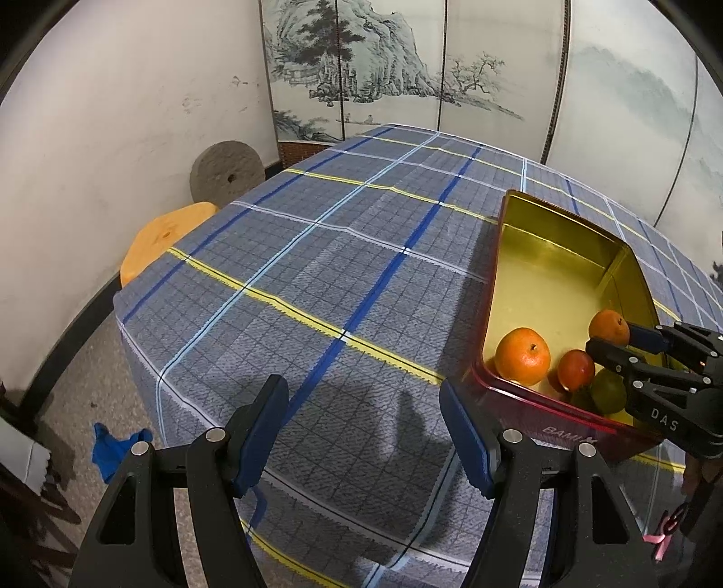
- how much further is point (349, 69) than point (240, 306) from the cam
(in cm) Digits only.
= 72.2
- the depth at point (227, 103)? (in cm) Digits only.
= 108.7
- Of point (271, 411) and point (152, 229), which sits deeper in the scene?
= point (152, 229)
